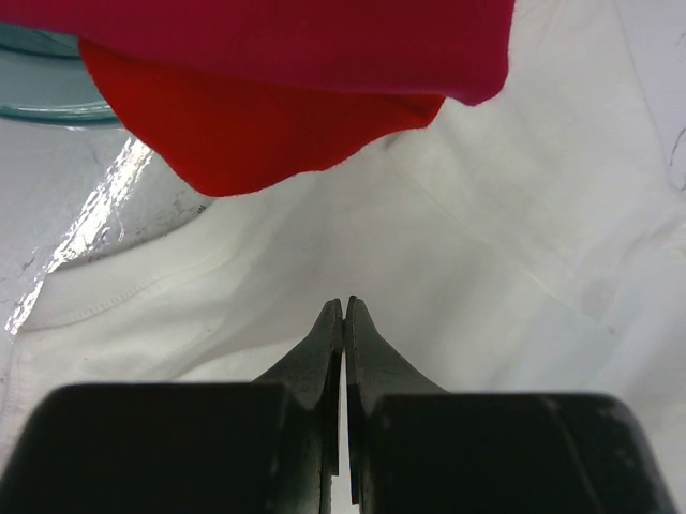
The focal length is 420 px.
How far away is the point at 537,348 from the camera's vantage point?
27.7 cm

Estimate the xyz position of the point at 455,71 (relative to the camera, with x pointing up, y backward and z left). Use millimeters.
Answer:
(38, -84, -21)

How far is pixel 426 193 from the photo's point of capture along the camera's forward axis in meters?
0.23

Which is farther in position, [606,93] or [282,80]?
[606,93]

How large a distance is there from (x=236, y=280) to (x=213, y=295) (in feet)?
0.04

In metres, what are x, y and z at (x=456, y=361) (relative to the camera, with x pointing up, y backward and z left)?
(-0.064, -0.260, -0.066)

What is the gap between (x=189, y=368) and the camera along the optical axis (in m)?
0.21

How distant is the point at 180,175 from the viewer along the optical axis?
110 millimetres

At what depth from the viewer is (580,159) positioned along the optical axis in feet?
0.82

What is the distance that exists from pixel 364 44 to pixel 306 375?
2.61 inches

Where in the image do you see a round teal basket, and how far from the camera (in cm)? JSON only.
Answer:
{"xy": [43, 74], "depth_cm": 9.8}

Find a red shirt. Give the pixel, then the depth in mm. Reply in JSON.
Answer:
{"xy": [257, 139], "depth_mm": 101}

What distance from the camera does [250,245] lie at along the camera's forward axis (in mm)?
205

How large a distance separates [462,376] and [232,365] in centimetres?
14.1

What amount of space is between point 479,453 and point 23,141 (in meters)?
0.21

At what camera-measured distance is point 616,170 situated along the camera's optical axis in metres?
0.26

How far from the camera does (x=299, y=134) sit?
103mm

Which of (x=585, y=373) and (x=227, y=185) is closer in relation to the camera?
(x=227, y=185)

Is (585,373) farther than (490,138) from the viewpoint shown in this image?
Yes
